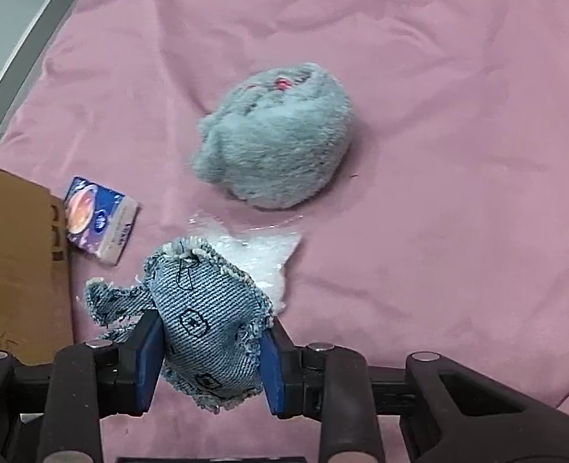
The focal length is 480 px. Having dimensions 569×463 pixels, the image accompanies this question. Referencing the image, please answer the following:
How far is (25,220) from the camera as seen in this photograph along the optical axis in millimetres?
317

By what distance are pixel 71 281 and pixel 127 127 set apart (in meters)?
0.14

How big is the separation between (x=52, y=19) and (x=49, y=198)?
1.38 m

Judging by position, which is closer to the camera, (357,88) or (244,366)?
(244,366)

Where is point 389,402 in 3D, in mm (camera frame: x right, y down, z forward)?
(22, 34, 92)

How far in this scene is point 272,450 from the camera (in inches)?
9.97

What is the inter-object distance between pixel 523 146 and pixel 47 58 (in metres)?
0.51

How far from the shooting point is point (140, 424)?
292mm

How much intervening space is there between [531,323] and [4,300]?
0.31m

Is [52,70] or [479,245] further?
[52,70]

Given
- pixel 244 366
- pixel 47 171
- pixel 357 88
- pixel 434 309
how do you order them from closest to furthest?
1. pixel 244 366
2. pixel 434 309
3. pixel 357 88
4. pixel 47 171

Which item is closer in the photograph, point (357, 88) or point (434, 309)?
point (434, 309)

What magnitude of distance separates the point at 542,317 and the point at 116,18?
47.3cm

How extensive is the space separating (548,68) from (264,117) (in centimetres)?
18.9

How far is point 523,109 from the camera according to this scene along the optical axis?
10.53 inches

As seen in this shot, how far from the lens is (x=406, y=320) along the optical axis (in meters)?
0.25

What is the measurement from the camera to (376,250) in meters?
0.27

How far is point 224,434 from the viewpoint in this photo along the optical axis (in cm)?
26.7

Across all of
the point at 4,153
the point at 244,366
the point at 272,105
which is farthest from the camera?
the point at 4,153

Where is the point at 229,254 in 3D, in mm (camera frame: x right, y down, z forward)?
(-32, 13, 281)

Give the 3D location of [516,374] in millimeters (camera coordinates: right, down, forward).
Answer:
(117, 71, 215)

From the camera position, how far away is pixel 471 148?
0.27 meters

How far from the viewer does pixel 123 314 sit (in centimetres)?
13.7
